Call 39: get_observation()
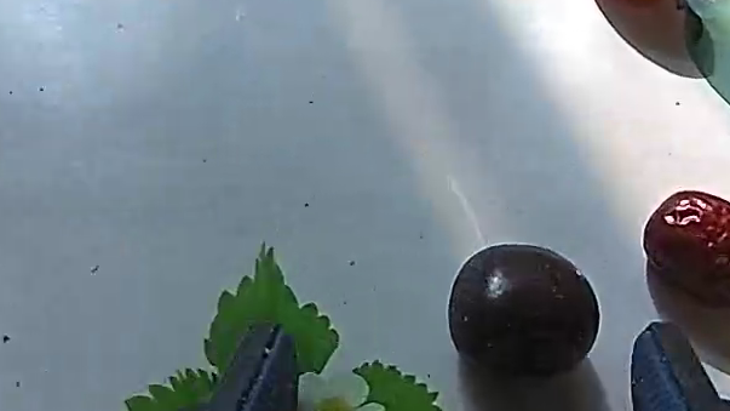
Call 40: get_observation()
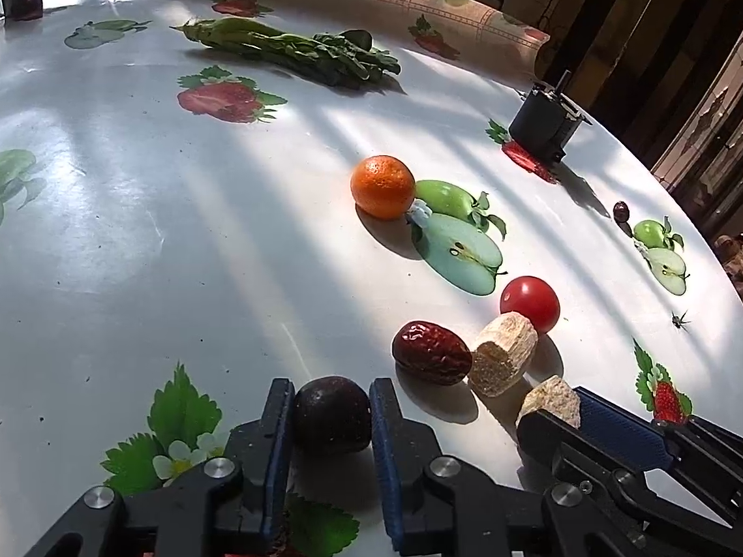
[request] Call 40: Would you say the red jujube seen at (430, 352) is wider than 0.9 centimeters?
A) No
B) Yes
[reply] B
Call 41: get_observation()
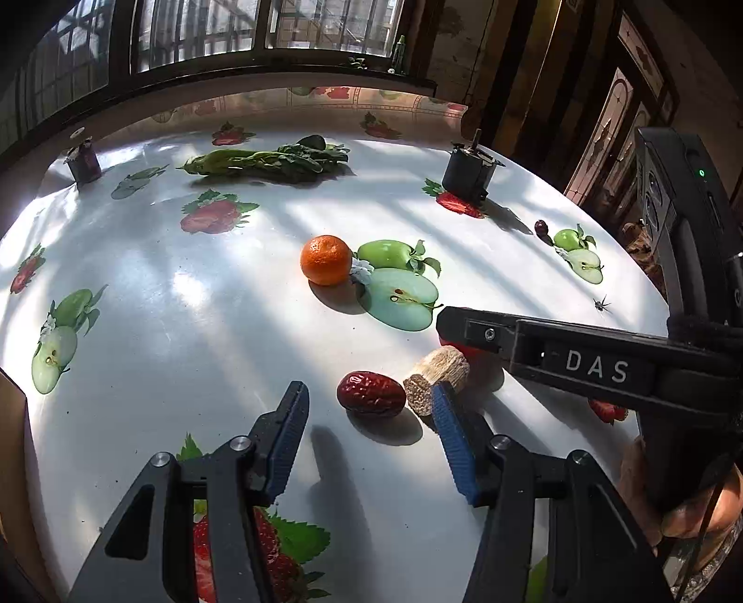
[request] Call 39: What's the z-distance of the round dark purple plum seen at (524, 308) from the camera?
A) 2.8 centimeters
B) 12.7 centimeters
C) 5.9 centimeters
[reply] B
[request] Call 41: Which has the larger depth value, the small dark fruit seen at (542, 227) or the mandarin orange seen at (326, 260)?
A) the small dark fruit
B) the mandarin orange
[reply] A
